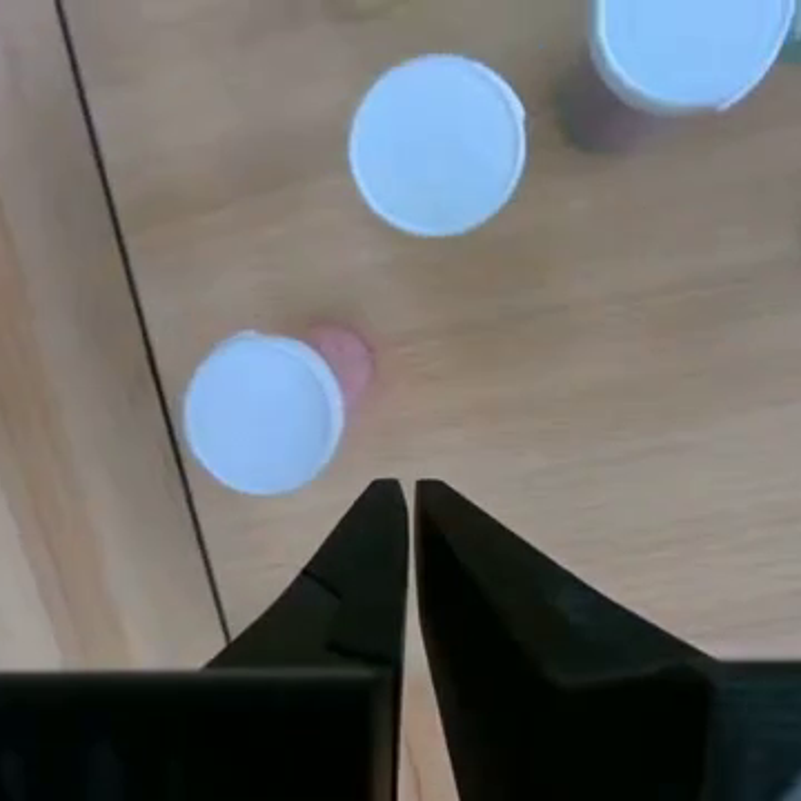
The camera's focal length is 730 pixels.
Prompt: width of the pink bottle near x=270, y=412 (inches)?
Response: 1.0 inches.

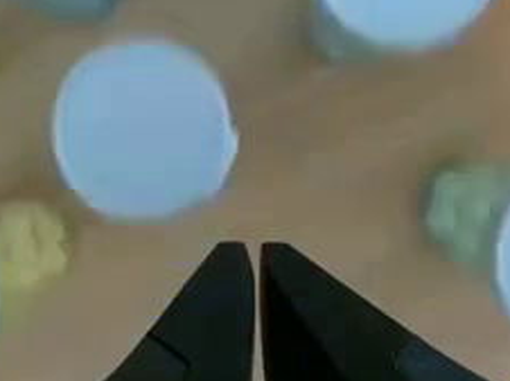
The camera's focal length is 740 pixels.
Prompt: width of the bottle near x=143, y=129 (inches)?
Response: 1.1 inches.

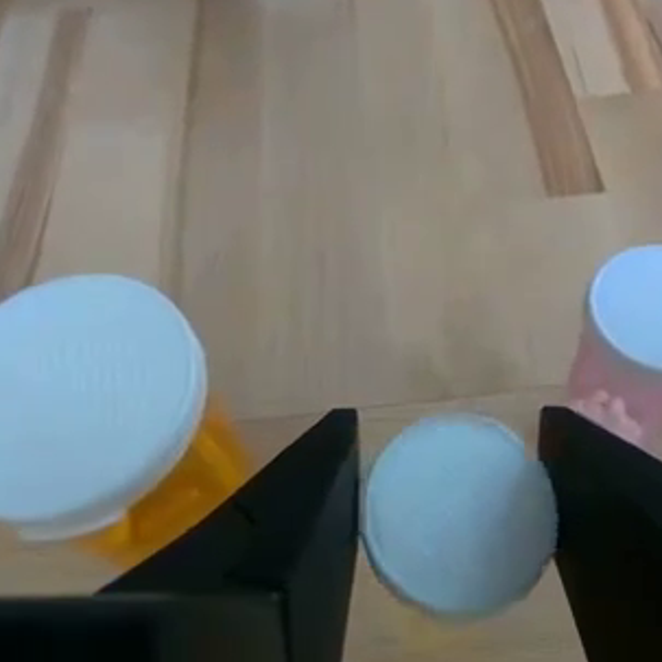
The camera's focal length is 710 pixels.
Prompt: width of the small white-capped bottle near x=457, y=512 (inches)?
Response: 1.0 inches.

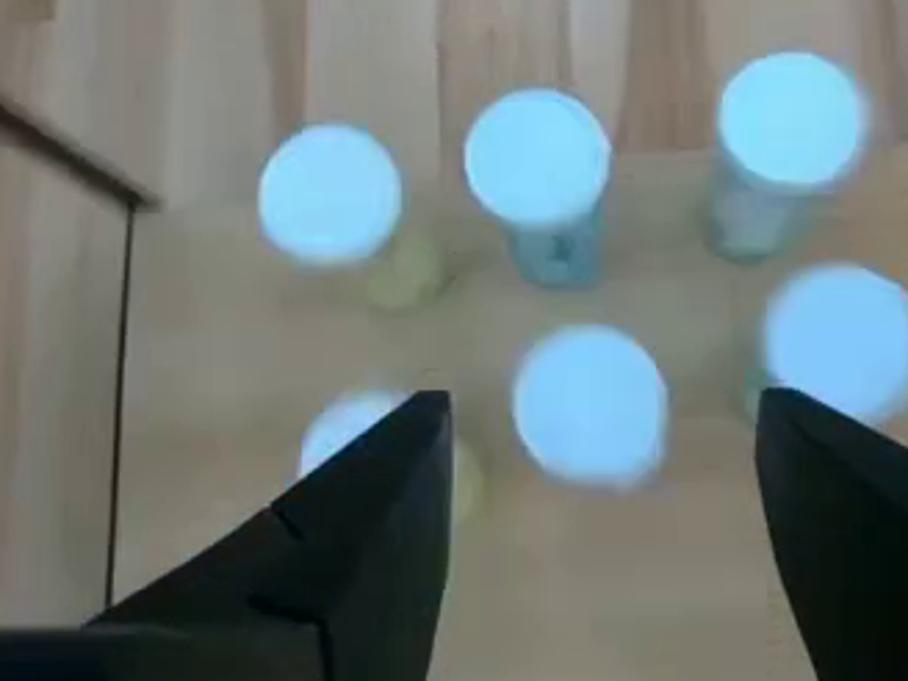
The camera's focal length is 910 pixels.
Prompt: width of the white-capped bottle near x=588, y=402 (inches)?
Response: 1.1 inches.

